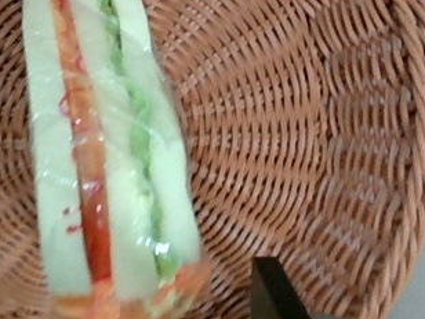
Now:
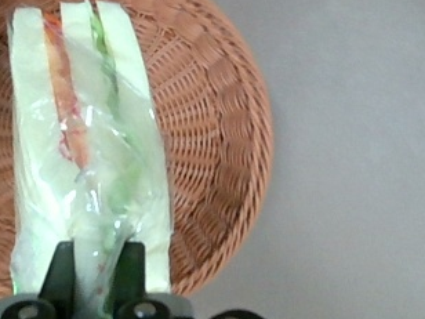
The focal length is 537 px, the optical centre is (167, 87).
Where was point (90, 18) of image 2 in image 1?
moved
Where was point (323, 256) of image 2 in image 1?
out of view
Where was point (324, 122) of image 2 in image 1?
out of view
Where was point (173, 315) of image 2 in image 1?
on the gripper
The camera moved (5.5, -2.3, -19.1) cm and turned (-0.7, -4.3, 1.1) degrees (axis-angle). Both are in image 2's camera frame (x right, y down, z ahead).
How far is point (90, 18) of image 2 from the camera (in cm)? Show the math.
Same point in image 1: it moved, so can't triangulate
Depth by eye ≈ 22.2 cm
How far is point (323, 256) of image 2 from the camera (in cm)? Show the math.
Same point in image 1: out of view, so can't triangulate
Depth by eye ≈ 47.3 cm
